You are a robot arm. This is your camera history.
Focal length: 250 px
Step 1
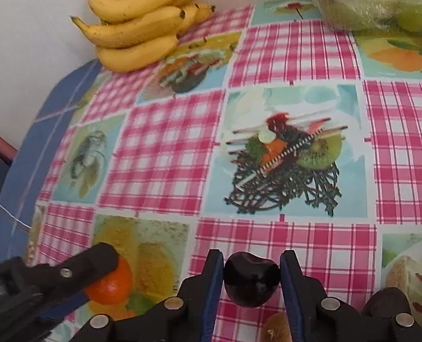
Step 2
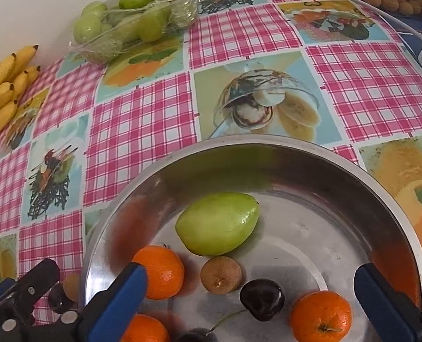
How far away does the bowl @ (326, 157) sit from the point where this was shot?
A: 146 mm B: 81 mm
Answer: A
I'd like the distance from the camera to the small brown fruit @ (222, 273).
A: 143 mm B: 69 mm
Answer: A
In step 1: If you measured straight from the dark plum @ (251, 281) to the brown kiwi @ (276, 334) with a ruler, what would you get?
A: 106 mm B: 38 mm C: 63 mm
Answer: B
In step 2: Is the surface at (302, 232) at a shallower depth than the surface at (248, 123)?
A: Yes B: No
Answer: A
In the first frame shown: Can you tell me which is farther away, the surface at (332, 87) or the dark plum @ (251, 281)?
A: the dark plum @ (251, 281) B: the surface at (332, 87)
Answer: B
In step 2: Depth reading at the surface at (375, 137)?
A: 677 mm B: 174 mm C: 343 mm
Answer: B
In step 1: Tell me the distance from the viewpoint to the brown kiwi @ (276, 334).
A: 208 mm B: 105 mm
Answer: B
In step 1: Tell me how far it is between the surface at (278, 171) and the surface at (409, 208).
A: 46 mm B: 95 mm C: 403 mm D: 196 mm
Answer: B
